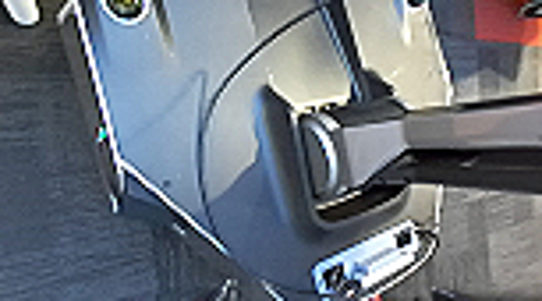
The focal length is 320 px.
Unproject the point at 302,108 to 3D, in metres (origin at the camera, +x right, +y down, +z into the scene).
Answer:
(0.052, -0.070, 0.526)

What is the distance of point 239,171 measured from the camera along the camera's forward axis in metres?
0.439

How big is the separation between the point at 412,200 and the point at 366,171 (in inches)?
10.35

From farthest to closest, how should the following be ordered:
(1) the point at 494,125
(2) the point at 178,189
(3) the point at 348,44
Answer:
(3) the point at 348,44 → (2) the point at 178,189 → (1) the point at 494,125

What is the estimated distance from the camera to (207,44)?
44.3 cm

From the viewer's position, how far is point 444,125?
29.3cm

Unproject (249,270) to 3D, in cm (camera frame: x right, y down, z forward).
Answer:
(-2.9, 16.4, 42.7)

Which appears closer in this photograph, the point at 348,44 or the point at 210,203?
the point at 210,203

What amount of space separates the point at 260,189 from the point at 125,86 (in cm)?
21.7

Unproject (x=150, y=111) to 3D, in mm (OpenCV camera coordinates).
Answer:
(-150, -48, 397)

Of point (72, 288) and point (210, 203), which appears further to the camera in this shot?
point (72, 288)

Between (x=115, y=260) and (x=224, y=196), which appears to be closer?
(x=224, y=196)

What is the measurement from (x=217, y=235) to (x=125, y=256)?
38.2 centimetres

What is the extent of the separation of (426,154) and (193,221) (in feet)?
0.946

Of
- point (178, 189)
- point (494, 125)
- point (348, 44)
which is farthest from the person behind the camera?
point (348, 44)

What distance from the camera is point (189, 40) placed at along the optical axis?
1.416 feet

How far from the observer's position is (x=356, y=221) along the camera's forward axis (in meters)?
0.479

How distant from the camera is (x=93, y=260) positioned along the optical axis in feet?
2.152

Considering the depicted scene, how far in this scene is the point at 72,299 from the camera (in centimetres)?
63.5

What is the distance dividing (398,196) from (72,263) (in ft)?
2.119

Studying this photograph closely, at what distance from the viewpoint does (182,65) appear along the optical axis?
42.2 centimetres

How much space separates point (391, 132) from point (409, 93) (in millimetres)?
325

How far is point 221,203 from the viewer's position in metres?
0.424
